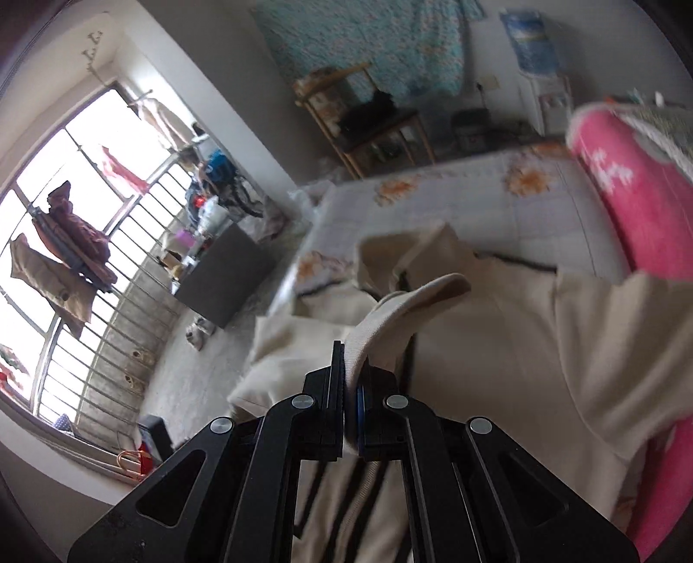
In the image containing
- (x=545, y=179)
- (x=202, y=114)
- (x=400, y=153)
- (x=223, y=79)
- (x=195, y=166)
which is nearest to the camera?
(x=545, y=179)

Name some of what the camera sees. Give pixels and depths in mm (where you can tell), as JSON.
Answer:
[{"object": "jacket", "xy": [497, 346], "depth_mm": 243}, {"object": "pink blanket", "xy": [628, 207]}]

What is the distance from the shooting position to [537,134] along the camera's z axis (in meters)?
1.08

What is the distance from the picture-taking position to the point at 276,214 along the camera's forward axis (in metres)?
1.79

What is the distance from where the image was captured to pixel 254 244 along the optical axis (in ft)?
4.69

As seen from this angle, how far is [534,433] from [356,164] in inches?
44.35

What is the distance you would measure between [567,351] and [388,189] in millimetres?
458

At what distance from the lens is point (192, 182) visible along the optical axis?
1.72 m

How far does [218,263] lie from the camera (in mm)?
1336

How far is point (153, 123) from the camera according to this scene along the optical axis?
145.5cm

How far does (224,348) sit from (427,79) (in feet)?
6.52

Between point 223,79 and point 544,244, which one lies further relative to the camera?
point 223,79

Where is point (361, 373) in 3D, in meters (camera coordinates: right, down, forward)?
(0.003, 0.033, 0.095)

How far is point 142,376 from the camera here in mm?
1647

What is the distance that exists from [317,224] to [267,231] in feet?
4.46

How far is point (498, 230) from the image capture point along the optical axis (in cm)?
33.2

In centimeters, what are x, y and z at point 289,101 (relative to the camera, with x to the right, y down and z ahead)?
(-43.7, -124.0, 146.1)

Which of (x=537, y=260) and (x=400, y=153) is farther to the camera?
(x=400, y=153)
